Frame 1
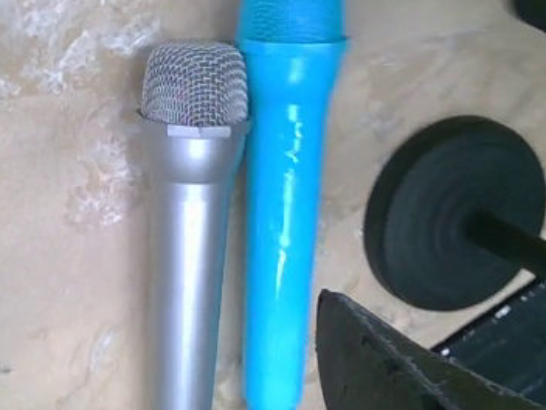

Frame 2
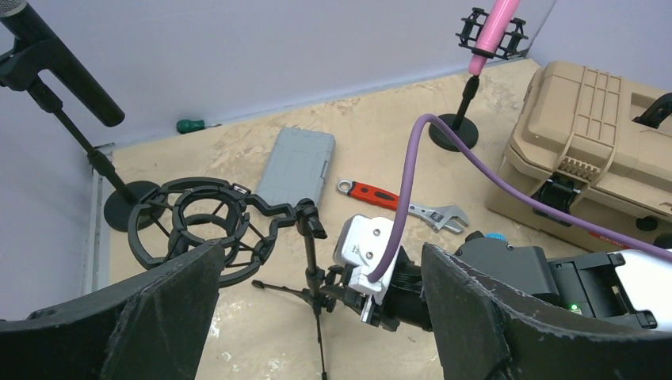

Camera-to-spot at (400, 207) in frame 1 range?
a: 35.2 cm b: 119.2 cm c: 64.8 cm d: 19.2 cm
a: 35.2 cm
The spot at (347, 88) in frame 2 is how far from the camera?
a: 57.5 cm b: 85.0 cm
b: 85.0 cm
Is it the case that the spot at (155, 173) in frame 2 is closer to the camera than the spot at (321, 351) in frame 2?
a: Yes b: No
b: No
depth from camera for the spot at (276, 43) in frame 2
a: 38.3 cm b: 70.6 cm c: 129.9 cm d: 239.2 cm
b: 70.6 cm
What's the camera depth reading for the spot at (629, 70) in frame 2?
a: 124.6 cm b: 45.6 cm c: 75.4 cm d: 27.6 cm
c: 75.4 cm
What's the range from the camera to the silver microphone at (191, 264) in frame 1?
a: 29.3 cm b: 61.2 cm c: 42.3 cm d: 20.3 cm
a: 29.3 cm
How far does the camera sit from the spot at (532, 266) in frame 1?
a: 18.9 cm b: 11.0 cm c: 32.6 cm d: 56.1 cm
c: 32.6 cm
